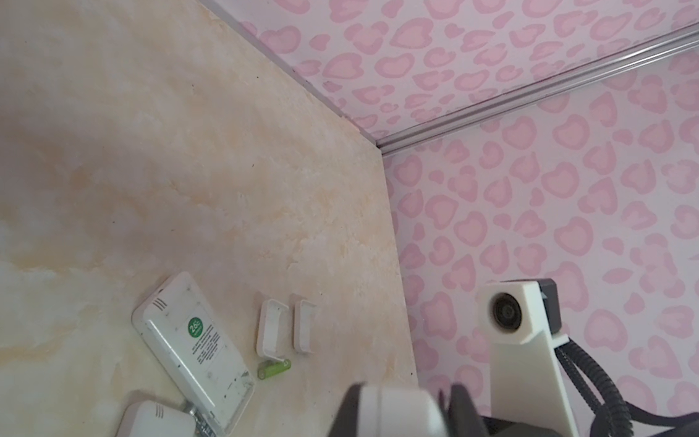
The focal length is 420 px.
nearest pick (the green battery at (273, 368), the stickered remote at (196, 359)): the stickered remote
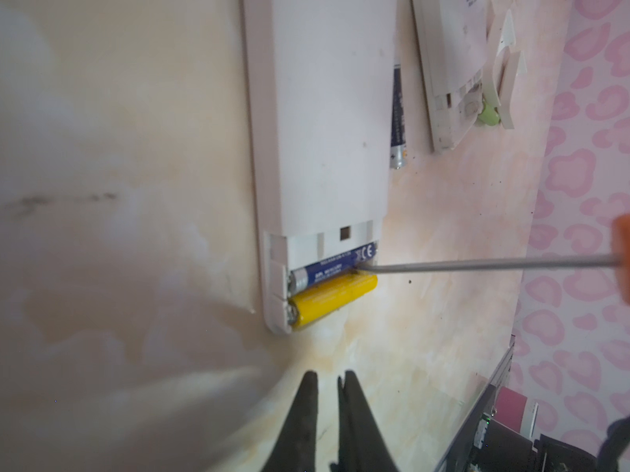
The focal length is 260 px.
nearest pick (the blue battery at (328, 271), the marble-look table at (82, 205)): the marble-look table
